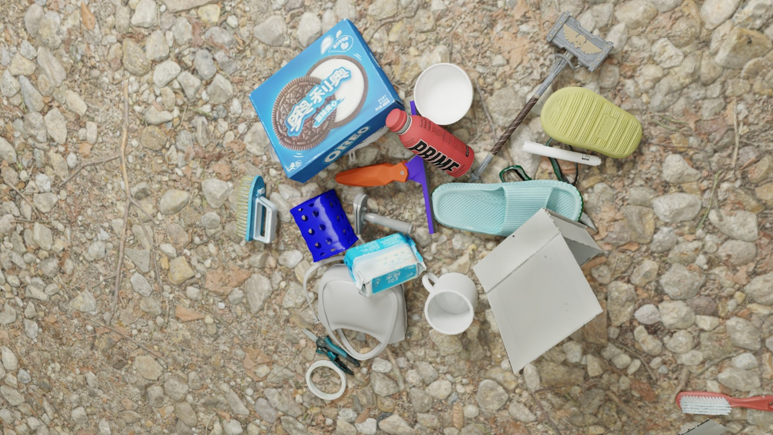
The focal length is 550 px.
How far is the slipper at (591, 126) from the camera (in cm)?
92.6
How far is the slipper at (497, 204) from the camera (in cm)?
99.6
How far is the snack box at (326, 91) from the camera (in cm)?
99.1
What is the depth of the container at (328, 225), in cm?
109.1
